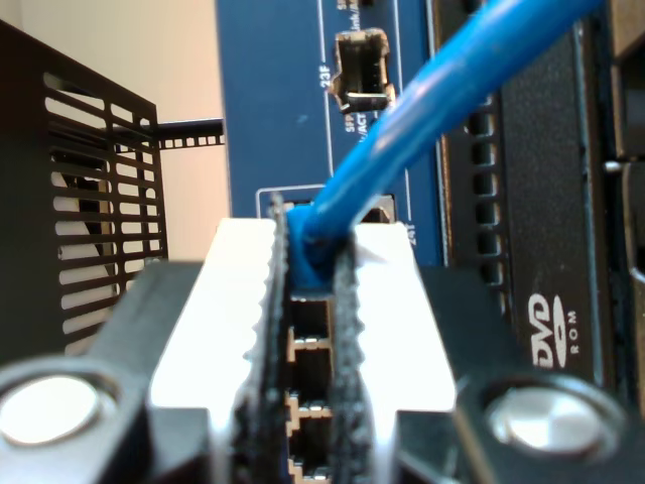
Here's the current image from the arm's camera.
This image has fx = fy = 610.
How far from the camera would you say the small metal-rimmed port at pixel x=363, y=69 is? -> 5.3 inches.
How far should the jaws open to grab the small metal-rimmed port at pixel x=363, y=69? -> 0.5 inches.
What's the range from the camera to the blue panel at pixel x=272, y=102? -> 5.3 inches.
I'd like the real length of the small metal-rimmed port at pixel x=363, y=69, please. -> 0.7 inches.
